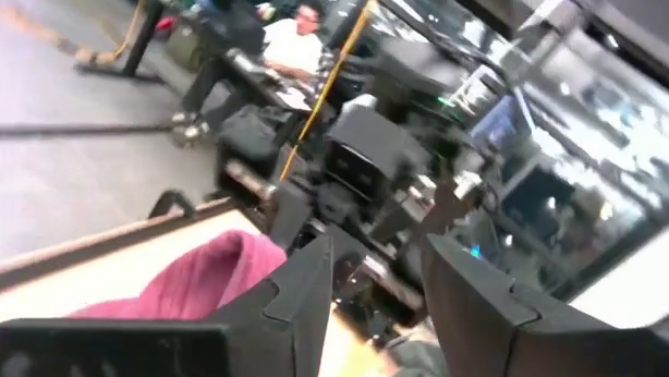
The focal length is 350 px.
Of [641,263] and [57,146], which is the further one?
[641,263]

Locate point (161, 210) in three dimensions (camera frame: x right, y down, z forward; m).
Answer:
(-0.334, 0.043, 0.680)

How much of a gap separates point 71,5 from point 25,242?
2.826m

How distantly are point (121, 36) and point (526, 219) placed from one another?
4.115 meters

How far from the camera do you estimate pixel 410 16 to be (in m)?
3.347

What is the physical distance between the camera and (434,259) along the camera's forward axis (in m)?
0.085

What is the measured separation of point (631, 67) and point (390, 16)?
6.829ft

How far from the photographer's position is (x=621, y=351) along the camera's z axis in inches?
1.49

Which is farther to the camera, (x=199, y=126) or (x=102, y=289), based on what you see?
(x=199, y=126)

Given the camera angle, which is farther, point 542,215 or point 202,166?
point 542,215

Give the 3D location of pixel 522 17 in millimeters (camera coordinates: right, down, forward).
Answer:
(1595, -1448, 2975)

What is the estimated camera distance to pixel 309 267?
79mm

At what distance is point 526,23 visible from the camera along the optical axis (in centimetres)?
298.8

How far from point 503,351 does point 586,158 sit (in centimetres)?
375.5

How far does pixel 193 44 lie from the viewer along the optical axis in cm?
334.8

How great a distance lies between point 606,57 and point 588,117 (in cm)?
49.4

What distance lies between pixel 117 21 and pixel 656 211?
16.878 feet

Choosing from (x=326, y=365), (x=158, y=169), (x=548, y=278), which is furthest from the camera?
(x=548, y=278)

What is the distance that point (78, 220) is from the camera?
5.089 feet

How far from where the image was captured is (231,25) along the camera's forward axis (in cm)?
227.2

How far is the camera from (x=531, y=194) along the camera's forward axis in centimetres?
326.5

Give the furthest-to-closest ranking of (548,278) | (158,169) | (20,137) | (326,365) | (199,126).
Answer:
(548,278) > (199,126) > (158,169) > (20,137) > (326,365)

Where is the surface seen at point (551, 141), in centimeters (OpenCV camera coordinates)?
(196.0, -42.7, 316.3)
